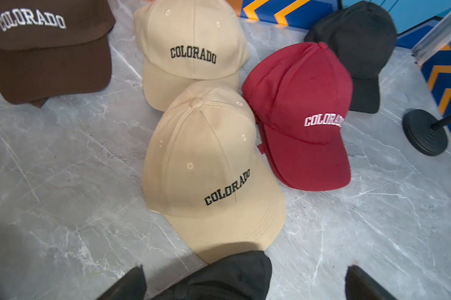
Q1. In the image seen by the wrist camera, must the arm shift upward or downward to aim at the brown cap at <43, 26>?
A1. up

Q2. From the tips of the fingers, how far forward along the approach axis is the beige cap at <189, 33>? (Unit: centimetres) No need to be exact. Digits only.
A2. 32

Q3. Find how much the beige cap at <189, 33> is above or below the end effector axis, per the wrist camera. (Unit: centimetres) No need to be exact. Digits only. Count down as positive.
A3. -11

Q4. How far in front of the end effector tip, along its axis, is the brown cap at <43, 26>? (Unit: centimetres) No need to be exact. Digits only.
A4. 28

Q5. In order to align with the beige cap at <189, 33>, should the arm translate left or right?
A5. left

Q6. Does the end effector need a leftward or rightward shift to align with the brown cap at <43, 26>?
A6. left

